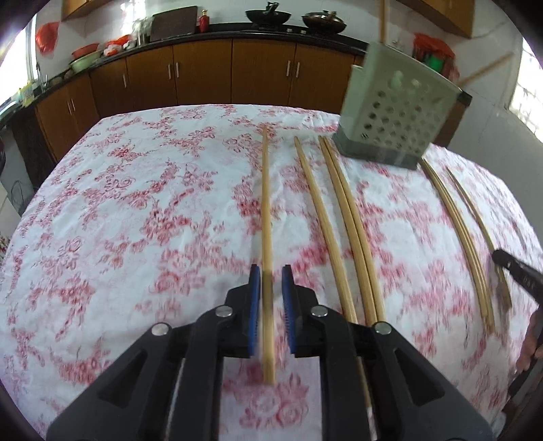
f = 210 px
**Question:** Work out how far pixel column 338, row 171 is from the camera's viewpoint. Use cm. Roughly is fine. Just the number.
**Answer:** 20

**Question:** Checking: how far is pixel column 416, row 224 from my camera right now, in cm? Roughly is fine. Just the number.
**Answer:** 17

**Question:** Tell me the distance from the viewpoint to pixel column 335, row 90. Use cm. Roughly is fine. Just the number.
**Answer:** 113

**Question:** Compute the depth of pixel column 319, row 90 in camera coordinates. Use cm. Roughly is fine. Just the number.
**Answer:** 114

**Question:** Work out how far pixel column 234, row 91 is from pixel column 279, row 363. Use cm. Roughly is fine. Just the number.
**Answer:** 142

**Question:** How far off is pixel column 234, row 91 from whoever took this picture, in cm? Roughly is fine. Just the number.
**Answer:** 115

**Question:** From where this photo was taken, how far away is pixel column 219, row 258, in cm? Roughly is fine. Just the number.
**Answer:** 14

